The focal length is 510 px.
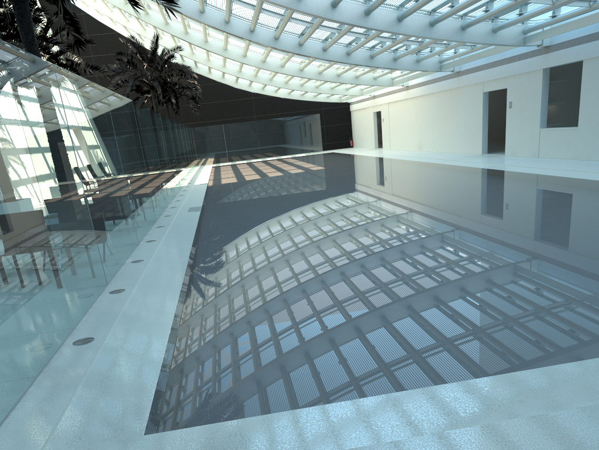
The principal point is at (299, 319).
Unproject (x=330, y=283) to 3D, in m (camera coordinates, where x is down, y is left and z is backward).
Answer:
(-0.42, -0.36, -5.90)

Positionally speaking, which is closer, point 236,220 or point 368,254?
point 368,254

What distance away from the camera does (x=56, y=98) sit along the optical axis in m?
5.76

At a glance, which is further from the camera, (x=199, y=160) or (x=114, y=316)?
(x=199, y=160)

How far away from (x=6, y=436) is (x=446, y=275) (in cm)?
445

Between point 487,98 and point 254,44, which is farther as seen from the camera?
point 254,44

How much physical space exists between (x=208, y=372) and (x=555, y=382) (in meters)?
2.45

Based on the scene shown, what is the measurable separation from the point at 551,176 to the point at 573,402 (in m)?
11.1

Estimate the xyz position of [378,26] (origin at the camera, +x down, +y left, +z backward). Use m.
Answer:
(-8.23, -2.22, -14.31)

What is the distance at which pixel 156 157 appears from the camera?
13.8 m

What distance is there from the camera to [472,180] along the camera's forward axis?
13.3 metres

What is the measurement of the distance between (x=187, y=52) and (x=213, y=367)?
30.9m

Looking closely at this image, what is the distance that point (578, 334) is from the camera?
3903 mm

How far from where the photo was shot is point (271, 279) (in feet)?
20.8

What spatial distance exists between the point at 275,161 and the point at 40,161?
96.8 ft

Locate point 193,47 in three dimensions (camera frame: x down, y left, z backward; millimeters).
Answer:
(-15238, 5906, -28525)

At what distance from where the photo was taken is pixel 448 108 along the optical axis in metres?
22.4

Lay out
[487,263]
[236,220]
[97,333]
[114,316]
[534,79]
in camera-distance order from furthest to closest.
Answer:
[534,79] → [236,220] → [487,263] → [114,316] → [97,333]

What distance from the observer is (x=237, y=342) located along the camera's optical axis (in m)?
4.49

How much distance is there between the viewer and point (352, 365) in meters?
3.82

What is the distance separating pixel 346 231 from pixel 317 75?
20169 millimetres

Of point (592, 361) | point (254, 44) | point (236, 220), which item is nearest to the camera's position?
point (592, 361)

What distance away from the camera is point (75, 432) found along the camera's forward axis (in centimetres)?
329
